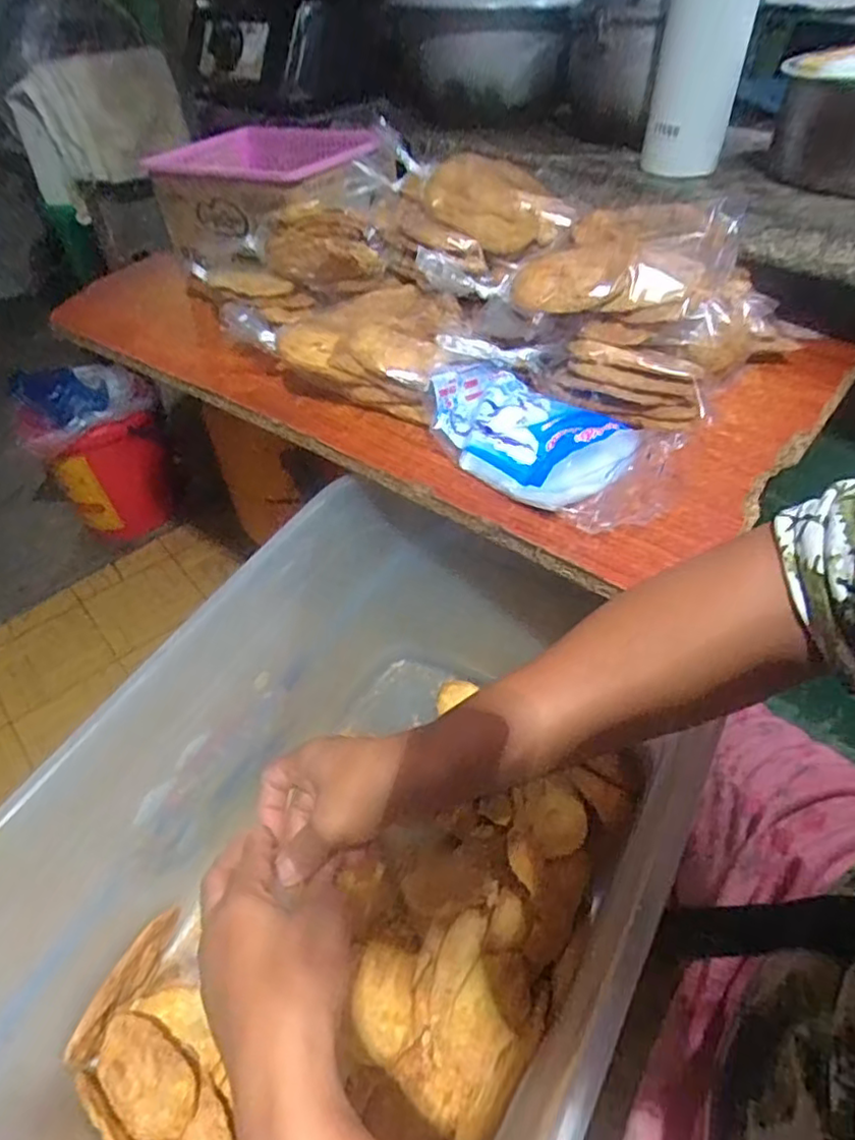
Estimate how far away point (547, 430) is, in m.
0.455
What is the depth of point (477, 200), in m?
0.572
